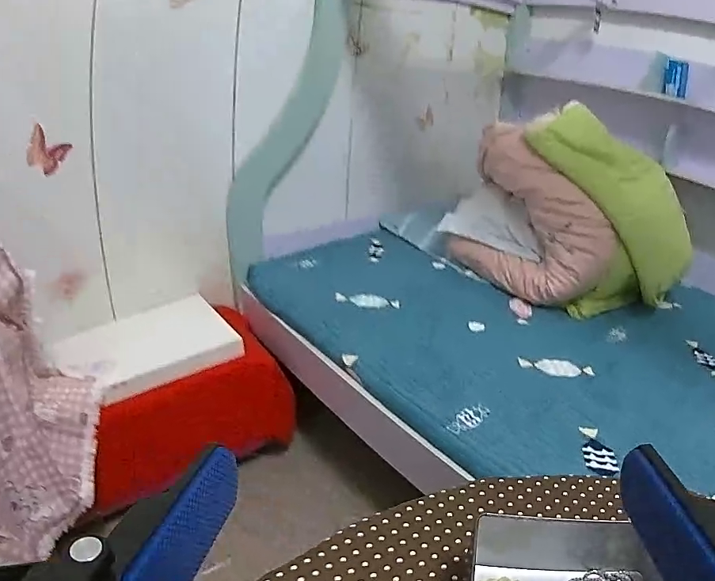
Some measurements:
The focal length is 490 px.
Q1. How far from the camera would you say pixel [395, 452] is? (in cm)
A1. 93.8

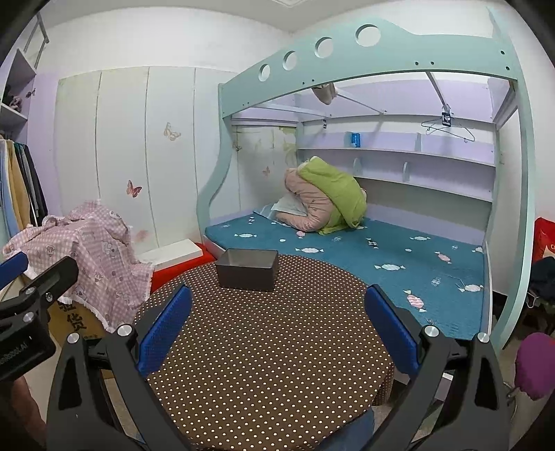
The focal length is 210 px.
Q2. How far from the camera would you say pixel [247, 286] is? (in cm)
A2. 50.4

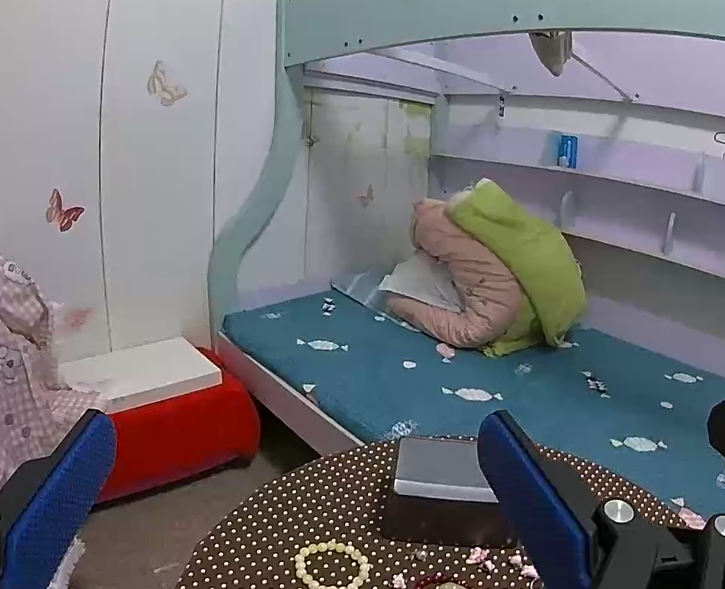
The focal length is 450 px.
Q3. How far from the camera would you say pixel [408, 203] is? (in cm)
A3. 211.0

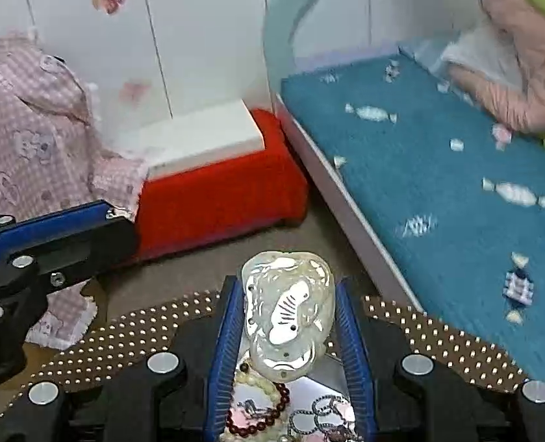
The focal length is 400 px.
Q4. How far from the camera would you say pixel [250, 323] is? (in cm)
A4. 11.7

